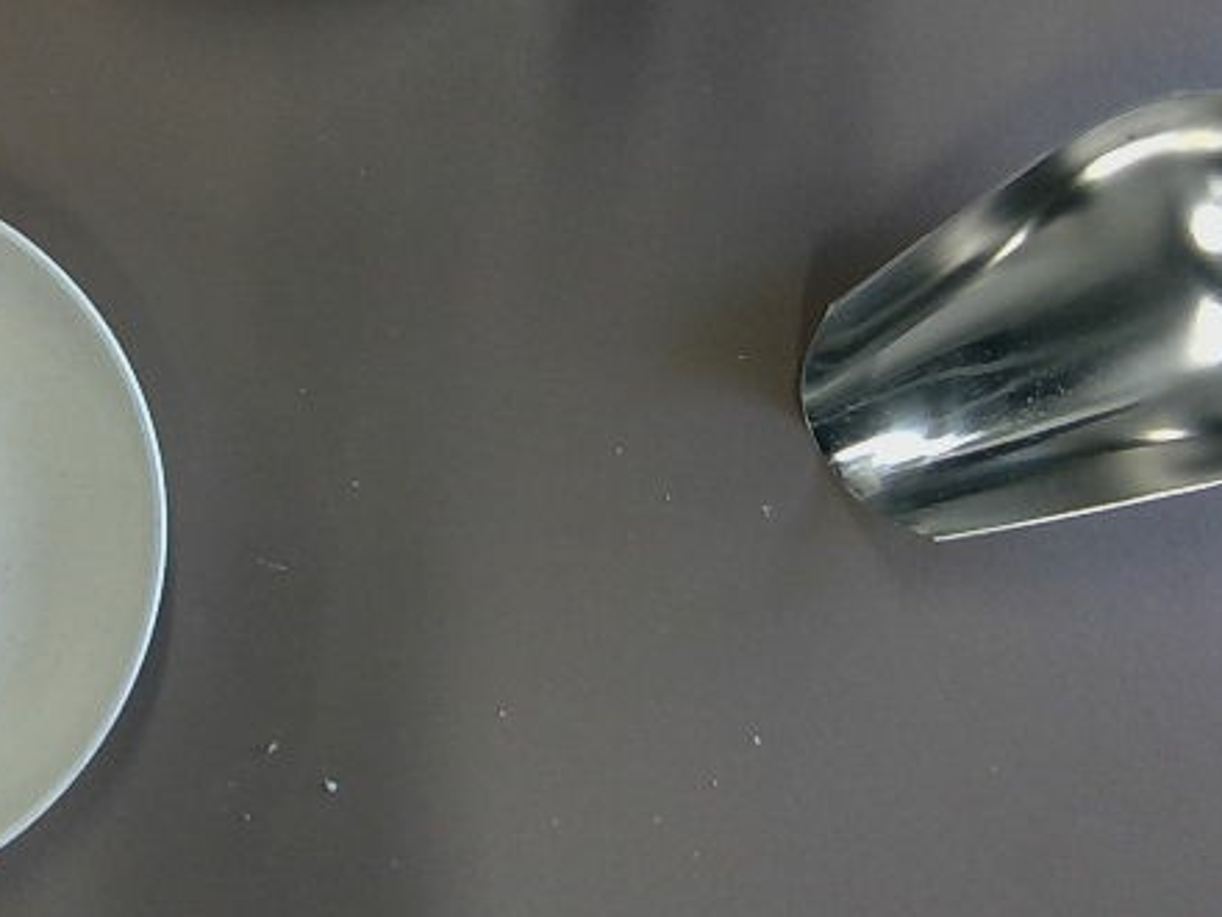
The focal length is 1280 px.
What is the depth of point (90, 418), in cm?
36.3
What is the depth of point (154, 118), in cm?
37.4
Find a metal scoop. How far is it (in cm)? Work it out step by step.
Position in the image: (1106, 337)
Endpoints: (1047, 160), (1121, 505)
Size in pixels = √((1121 - 1047)² + (505 - 160)²) = 353 px
Physical size ≈ 9.5 cm
Depth = focal length × physical size / size in pixels = 1280 × 9.5 / 353 = 34.4 cm
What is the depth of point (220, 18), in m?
0.376
